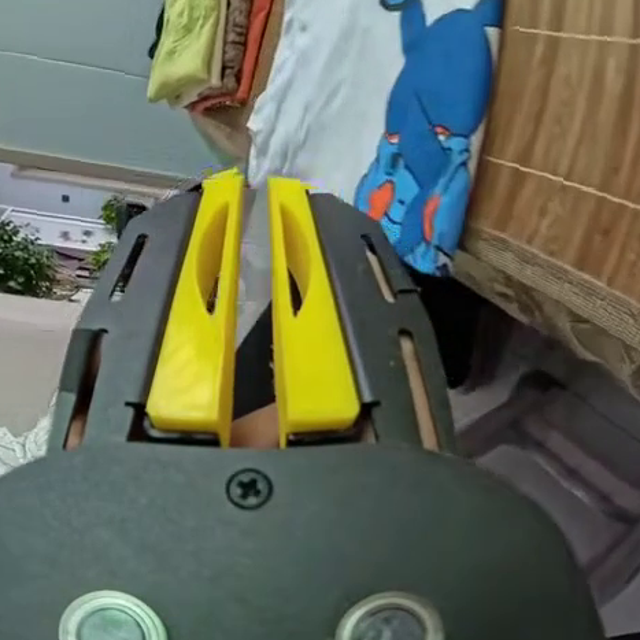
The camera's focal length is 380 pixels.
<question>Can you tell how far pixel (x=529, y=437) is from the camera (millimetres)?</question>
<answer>558 millimetres.</answer>
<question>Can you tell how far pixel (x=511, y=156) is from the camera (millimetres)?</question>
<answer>164 millimetres.</answer>
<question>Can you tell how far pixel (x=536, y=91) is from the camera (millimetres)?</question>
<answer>145 millimetres.</answer>
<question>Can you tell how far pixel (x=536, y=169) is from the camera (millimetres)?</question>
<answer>155 millimetres.</answer>
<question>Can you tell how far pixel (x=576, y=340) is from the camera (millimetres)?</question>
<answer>181 millimetres.</answer>
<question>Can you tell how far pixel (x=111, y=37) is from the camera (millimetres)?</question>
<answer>1120 millimetres.</answer>
